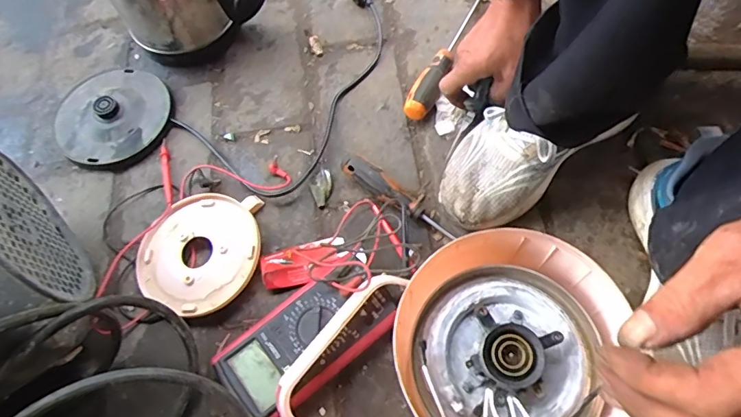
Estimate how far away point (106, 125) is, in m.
0.600
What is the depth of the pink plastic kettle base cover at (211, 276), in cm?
52.9
